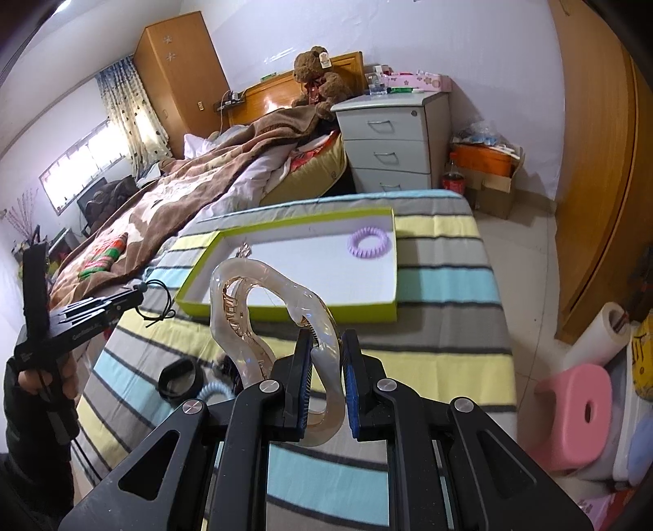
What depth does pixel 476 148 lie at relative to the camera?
0.849 m

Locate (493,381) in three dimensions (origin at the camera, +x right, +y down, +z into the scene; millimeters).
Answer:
(137, 87, 157)

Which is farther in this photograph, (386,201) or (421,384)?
(386,201)

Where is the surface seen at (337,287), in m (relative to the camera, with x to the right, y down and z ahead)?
(0.014, 0.014, 0.278)

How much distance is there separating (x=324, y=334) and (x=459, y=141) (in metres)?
1.223

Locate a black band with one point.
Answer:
(180, 378)

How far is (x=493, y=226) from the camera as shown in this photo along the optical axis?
3.111 feet

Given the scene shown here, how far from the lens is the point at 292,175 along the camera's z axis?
0.919m

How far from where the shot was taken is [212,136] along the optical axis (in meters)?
1.771

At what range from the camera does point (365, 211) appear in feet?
1.034

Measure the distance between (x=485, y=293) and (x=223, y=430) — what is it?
24.8 cm

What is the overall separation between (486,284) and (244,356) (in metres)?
0.236

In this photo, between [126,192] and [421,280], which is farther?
[126,192]

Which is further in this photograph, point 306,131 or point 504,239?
point 306,131

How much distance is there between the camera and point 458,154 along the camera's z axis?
887mm

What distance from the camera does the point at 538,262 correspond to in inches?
29.55

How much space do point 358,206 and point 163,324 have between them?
0.350 metres

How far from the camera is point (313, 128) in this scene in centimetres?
102.8
